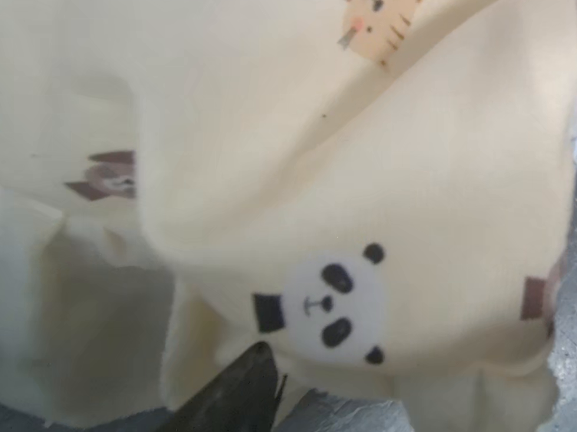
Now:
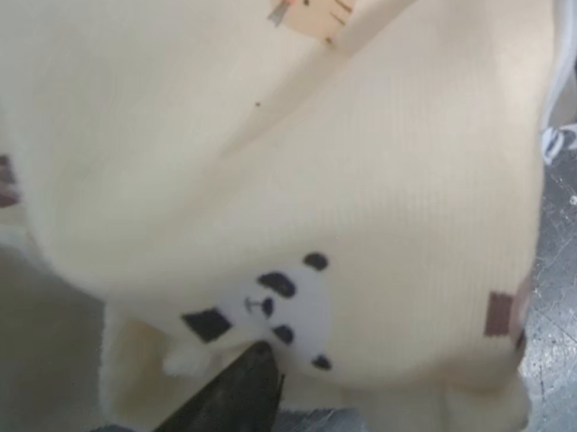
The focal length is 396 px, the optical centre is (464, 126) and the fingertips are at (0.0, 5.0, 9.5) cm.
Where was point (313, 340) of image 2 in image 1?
[365, 327]
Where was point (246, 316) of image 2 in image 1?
[303, 311]
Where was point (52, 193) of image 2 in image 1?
[164, 182]
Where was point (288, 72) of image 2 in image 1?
[348, 89]
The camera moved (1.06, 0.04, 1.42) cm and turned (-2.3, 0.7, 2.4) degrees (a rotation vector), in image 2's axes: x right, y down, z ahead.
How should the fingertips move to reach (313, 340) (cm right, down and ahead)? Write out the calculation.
Same point in image 1: (365, 327)
Lens distortion: small
Without the rotation = (365, 327) rotated by (2.3, -0.7, -2.4) degrees = (370, 312)
Disparity in x = 370 − 313 = 57 px
Pixels from centre = 370 − 464 = -94 px
Depth = (focal length × move right − pixels from centre × move ahead) / disparity = (396 × 1.06 − (-94) × 1.42) / 57 = (419.76 − (-133.48)) / 57 = 553.24 / 57 = 9.7 cm
Right of the camera ≈ -3.7 cm
Down from the camera ≈ 4.9 cm
From the fingertips = (right, down, depth) − fingertips = (-3.7, 4.9, 9.7) − (0.0, 5.0, 9.5) = (-3.7, -0.1, 0.2) cm
Between the fingers? maybe
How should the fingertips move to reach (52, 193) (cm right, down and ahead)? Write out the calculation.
Same point in image 1: (164, 182)
Lens distortion: small
Without the rotation = (164, 182) rotated by (2.3, -0.7, -2.4) degrees = (160, 179)
Disparity in x = 160 − 52 = 108 px
Pixels from centre = 160 − 464 = -304 px
Depth = (focal length × move right − pixels from centre × move ahead) / disparity = (396 × 1.06 − (-304) × 1.42) / 108 = (419.76 − (-431.68)) / 108 = 851.44 / 108 = 7.9 cm
Right of the camera = (x − centre x) × depth / focal length = (52 − 464) × 7.9 / 396 = -8.2 cm
Down from the camera = (y − centre y) × depth / focal length = (193 − 126) × 7.9 / 396 = 1.3 cm
From the fingertips = (right, down, depth) − fingertips = (-8.2, 1.3, 7.9) − (0.0, 5.0, 9.5) = (-8.2, -3.7, -1.6) cm
Between the fingers? no
